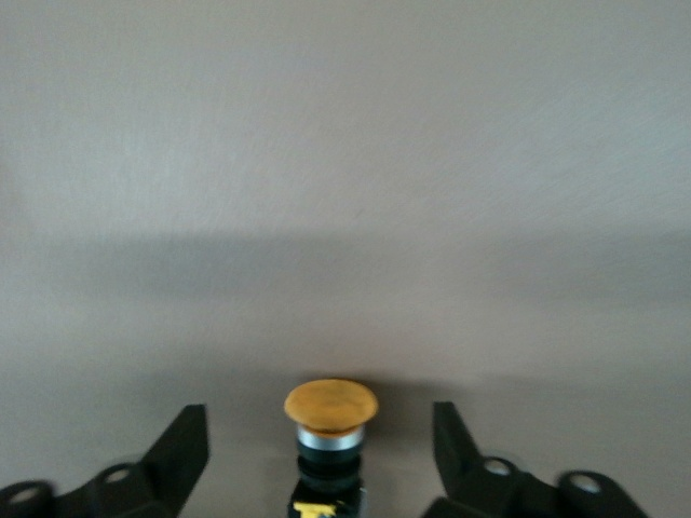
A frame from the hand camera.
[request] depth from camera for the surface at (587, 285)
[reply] roughly 174 mm
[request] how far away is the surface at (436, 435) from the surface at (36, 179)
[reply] roughly 231 mm
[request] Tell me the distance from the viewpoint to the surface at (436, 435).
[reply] roughly 142 mm
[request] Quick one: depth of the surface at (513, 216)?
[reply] roughly 176 mm
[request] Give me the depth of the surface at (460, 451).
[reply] roughly 116 mm
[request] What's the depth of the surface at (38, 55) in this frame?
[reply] roughly 208 mm
